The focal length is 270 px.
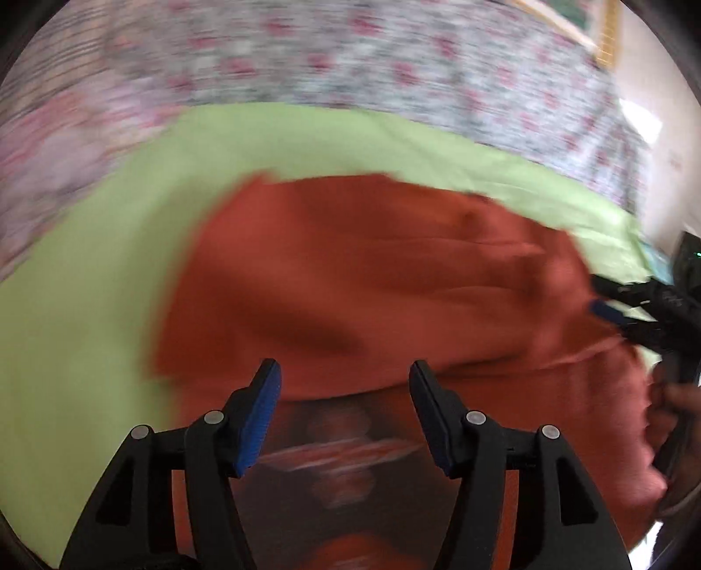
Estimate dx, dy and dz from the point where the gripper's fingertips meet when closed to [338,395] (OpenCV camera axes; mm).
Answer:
(-5, 30, 33)

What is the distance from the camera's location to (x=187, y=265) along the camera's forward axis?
20.7 cm

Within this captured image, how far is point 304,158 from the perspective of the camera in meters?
0.34

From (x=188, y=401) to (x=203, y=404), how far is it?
0.046 feet

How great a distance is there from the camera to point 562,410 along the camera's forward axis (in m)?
0.17

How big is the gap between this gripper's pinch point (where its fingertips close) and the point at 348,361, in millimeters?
49

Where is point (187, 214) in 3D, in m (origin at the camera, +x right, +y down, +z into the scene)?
(-0.185, -0.094, 0.266)

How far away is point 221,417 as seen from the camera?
71 mm

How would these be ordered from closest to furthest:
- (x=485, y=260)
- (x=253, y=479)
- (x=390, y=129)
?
(x=253, y=479), (x=485, y=260), (x=390, y=129)

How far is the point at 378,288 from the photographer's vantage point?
22.3cm

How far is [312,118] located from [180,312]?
0.39 m

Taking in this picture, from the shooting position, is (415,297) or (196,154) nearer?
(415,297)

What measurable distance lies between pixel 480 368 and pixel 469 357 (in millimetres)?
16

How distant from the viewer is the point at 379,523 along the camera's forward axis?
11.4 cm

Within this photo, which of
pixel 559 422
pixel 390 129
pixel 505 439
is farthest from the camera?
pixel 390 129

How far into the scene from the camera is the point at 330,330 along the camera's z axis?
0.19 m

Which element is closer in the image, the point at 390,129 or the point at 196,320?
the point at 196,320

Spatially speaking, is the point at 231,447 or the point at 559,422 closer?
the point at 231,447

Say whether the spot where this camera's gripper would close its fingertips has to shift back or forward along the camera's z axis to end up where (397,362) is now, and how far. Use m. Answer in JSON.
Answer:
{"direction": "forward", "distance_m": 0.051}

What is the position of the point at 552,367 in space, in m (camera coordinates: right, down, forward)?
(0.202, 0.071, 0.200)

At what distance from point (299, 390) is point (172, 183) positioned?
322 millimetres

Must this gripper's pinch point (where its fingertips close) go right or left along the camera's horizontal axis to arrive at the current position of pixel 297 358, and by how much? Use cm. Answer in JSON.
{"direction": "left", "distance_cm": 3.3}

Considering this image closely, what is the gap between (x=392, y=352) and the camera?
0.606ft

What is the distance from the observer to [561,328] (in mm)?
225

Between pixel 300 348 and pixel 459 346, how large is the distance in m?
0.12

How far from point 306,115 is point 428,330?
413mm

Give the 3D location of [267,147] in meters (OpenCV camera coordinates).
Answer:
(-0.117, -0.219, 0.345)
